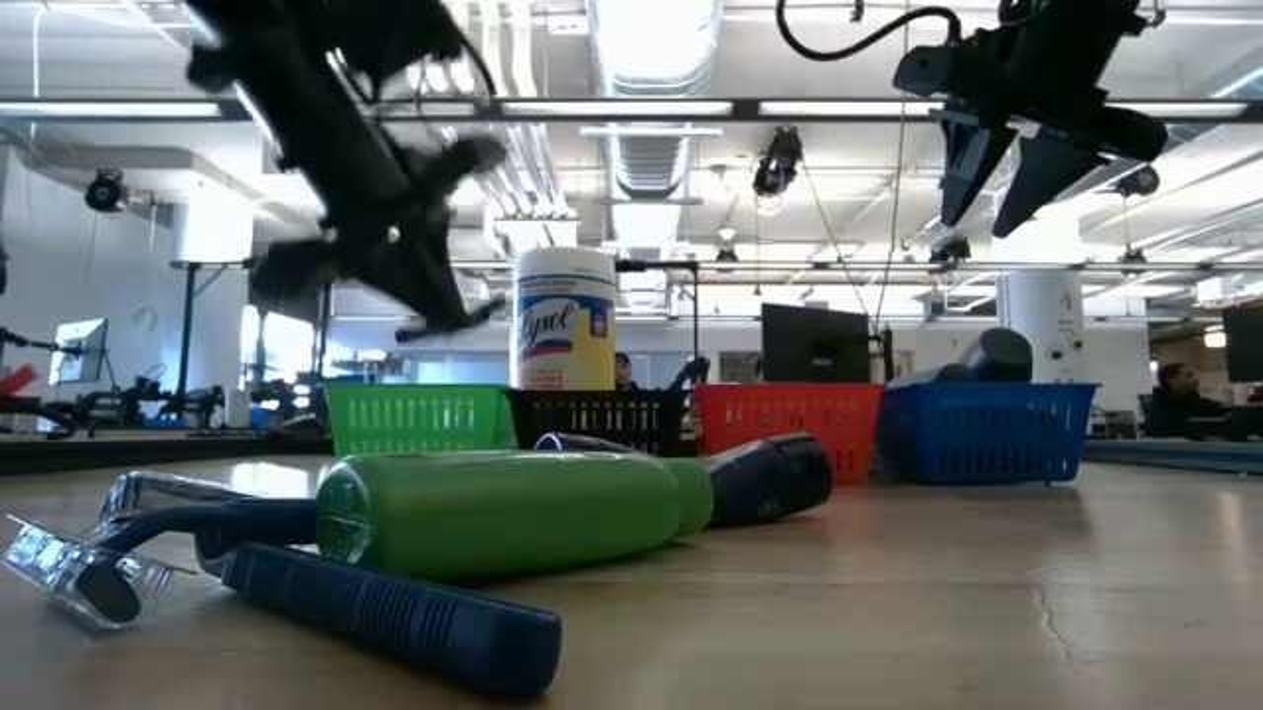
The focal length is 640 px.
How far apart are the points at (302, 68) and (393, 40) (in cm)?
5.5
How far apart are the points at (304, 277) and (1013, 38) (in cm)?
48.8
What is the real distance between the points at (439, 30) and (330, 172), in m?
0.112
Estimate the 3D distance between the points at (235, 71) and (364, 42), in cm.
7.5
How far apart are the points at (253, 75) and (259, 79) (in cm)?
0.4
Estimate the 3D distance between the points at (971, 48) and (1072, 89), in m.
0.074
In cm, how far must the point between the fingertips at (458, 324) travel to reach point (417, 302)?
3.2
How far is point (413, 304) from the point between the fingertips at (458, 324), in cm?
3.3
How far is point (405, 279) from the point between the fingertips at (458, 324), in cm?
4.6
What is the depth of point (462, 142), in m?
0.368
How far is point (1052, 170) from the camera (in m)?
0.437
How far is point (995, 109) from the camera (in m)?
0.396
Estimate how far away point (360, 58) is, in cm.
39.8
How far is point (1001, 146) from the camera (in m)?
0.404
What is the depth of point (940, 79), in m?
0.379
